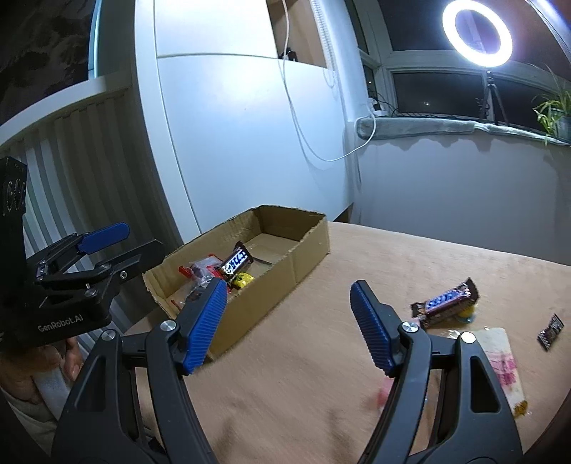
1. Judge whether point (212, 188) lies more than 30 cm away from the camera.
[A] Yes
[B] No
[A]
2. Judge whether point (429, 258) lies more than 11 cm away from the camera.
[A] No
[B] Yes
[B]
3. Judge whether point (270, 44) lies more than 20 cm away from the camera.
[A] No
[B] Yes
[B]
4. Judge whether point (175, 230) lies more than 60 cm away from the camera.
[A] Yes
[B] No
[B]
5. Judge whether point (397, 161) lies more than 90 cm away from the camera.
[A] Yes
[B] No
[B]
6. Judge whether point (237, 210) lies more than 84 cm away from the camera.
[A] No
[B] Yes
[A]
